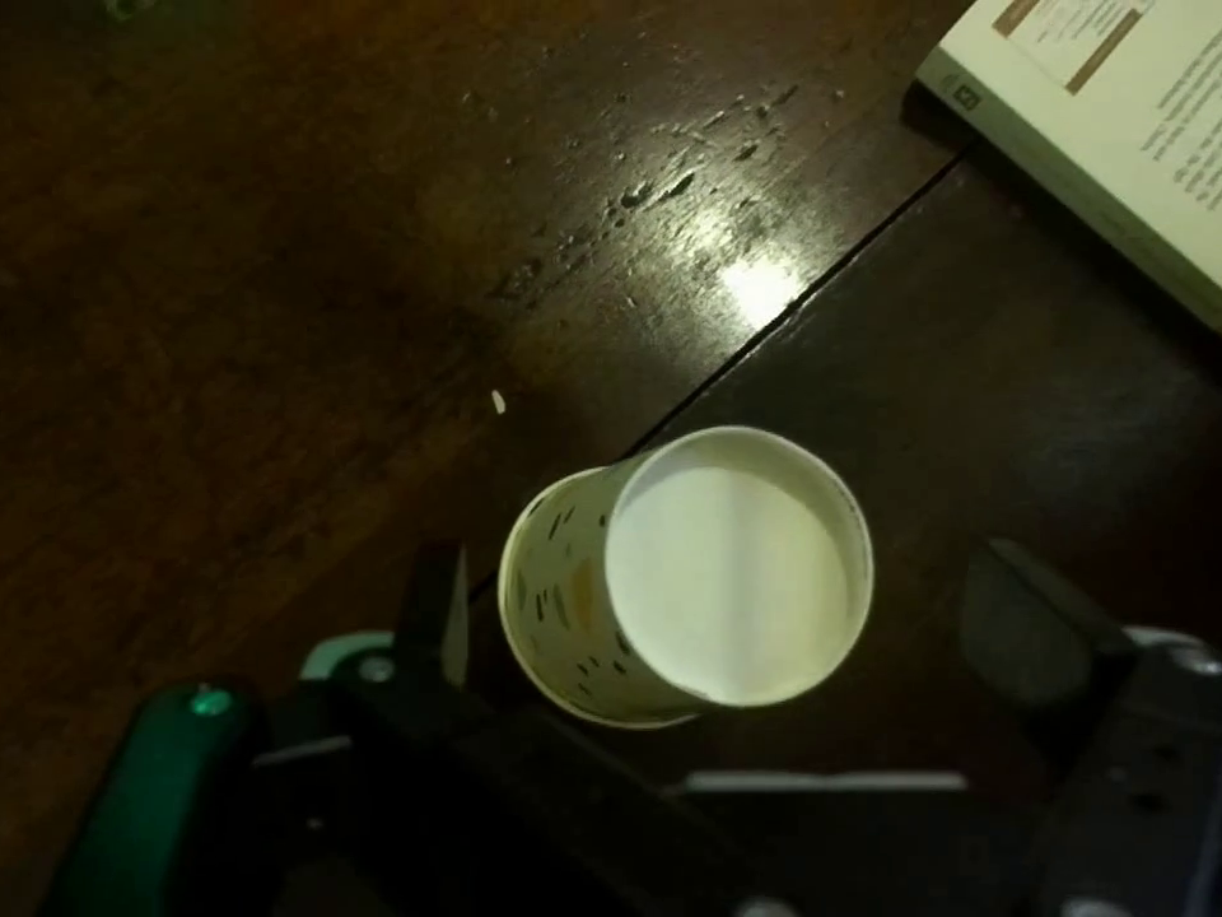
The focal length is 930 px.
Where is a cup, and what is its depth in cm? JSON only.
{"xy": [685, 581], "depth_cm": 19.8}
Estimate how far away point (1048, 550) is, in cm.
32.7
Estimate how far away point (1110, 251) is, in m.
0.355
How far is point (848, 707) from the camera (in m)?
0.309
